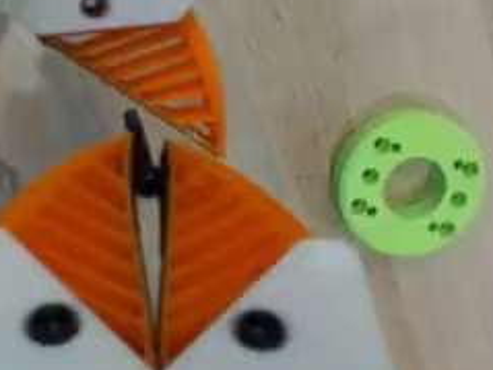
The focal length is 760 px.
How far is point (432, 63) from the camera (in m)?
0.444
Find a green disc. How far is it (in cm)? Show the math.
Location: (409, 162)
Edge pixels: (333, 181), (483, 181)
Size in pixels = 483 - 333 = 150 px
Real size ≈ 9.0 cm
Distance from the camera = focal length * real size / size in pixels = 760 * 9.0 / 150 = 45.6 cm
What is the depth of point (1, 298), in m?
0.143
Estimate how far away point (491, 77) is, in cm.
45.0
